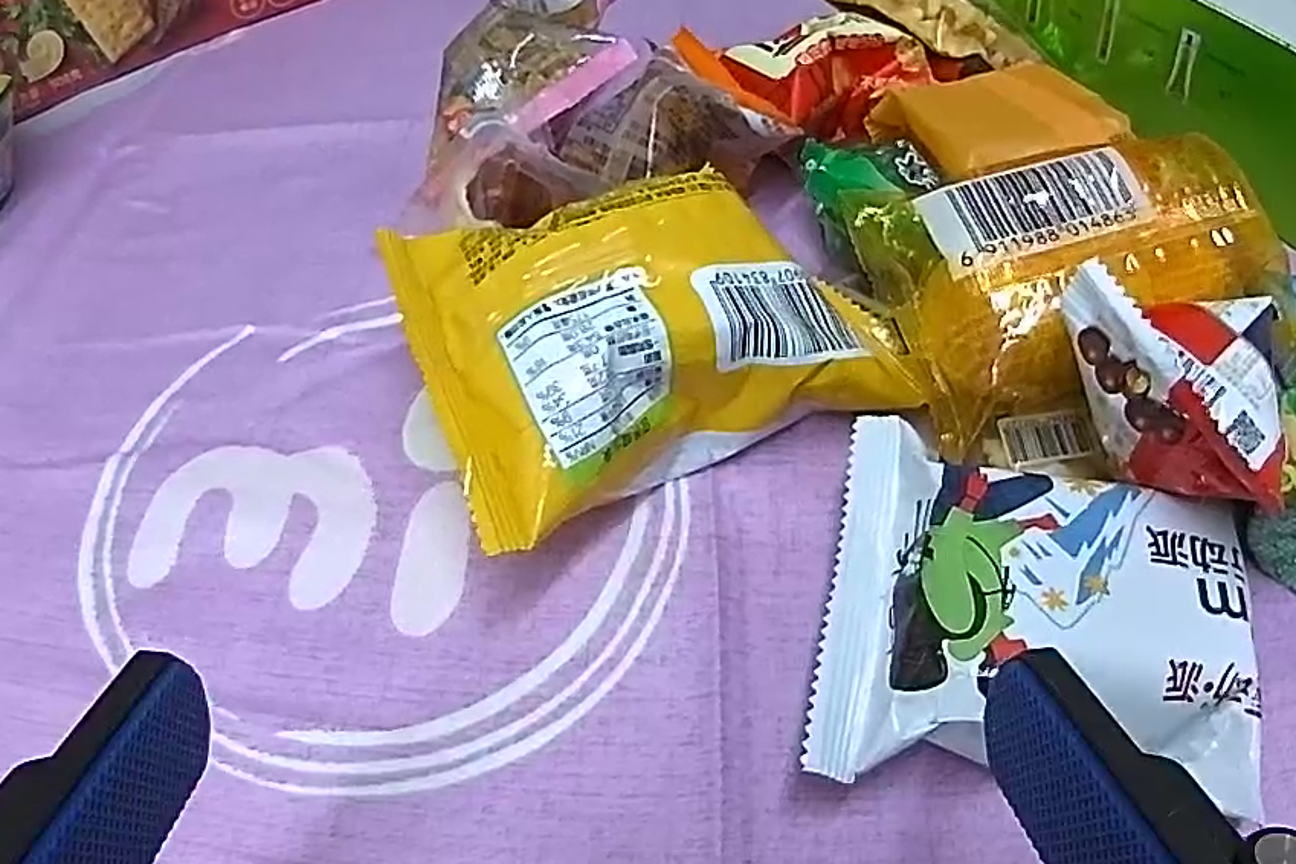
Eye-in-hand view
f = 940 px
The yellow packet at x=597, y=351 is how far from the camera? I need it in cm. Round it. Around 18 cm.
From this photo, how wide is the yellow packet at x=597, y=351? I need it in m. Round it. 0.09 m wide.
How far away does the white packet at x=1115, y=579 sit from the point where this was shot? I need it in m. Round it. About 0.15 m.
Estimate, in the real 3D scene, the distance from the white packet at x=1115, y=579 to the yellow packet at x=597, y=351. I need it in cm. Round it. Roughly 11 cm.
